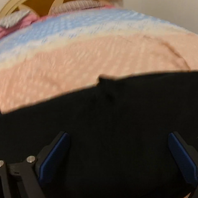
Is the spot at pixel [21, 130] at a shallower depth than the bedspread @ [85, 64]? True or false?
true

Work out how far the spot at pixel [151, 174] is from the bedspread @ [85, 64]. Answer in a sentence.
The distance separating the spot at pixel [151, 174] and the bedspread @ [85, 64] is roughly 19.5 cm.

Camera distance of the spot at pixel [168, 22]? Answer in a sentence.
Seen from the camera, the spot at pixel [168, 22] lies at a depth of 56.5 cm.

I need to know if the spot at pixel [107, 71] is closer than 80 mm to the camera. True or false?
false

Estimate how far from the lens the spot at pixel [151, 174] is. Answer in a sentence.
The estimated depth of the spot at pixel [151, 174] from the camera is 9.2 cm.

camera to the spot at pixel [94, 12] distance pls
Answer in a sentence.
The range from the camera to the spot at pixel [94, 12] is 84.8 cm.

